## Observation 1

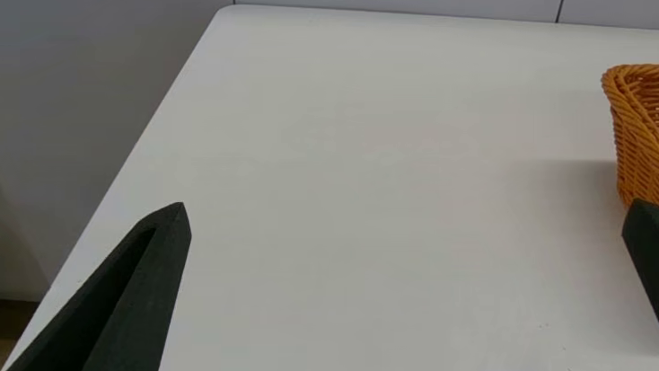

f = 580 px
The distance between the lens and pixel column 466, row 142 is 50.6 cm.
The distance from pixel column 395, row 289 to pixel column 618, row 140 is 20.0 cm.
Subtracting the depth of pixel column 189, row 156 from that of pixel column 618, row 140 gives -7.4 cm.
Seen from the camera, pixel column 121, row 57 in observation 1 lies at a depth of 79.8 cm.
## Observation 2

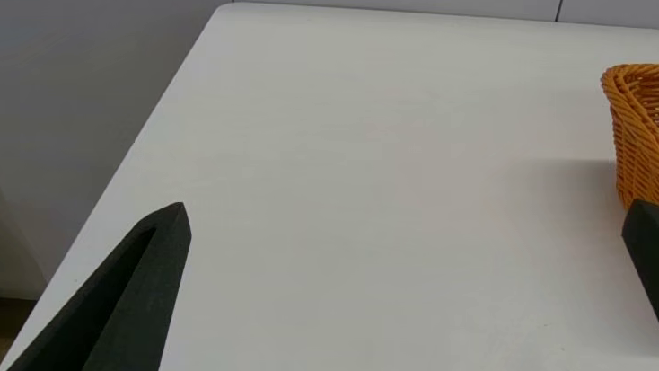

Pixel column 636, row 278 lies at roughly 37.6 cm from the camera.
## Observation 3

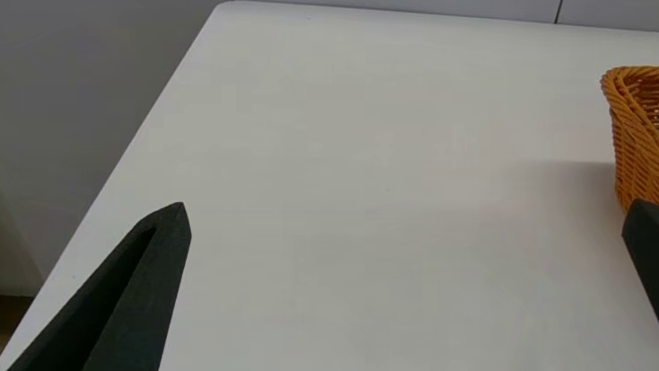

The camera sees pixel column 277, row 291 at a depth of 36.7 cm.
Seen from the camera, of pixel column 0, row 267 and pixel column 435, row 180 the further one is pixel column 0, row 267.
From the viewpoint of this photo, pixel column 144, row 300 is 9.0 cm away.
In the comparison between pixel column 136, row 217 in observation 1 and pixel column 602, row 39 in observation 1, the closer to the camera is pixel column 136, row 217 in observation 1.
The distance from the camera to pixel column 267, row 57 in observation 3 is 61.7 cm.
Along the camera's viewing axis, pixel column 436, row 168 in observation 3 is 47.3 cm out.
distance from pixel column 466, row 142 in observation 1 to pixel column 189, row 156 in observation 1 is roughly 23.4 cm
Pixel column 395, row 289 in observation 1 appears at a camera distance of 37.0 cm.
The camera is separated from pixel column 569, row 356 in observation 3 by 32.8 cm.
